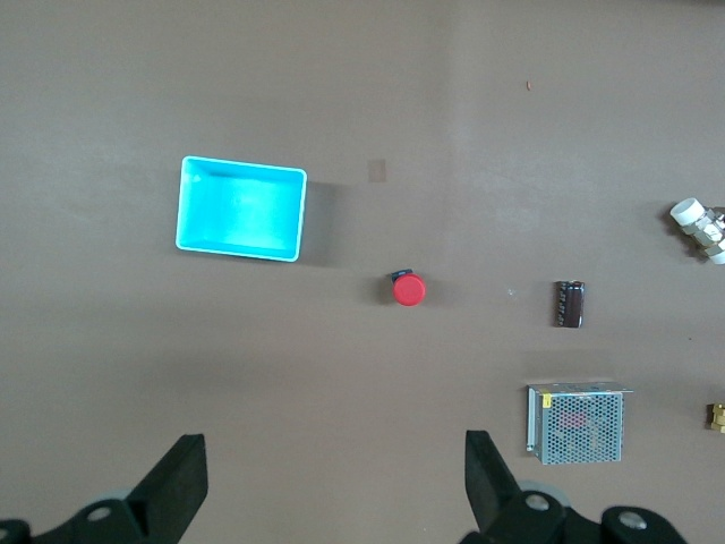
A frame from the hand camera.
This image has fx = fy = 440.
Input: The red button doesn't move. Which way, right or left, does the cyan box near (241,251) need to travel in the image to reach it?
Output: right
Input: With the gripper camera view in mind, would the red button be narrower than 0.03 m? Yes or no?
Output: no
